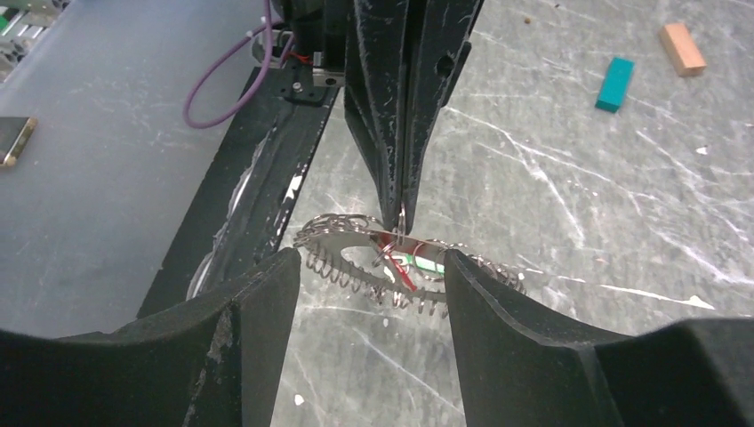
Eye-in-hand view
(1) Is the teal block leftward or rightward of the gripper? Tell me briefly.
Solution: Right.
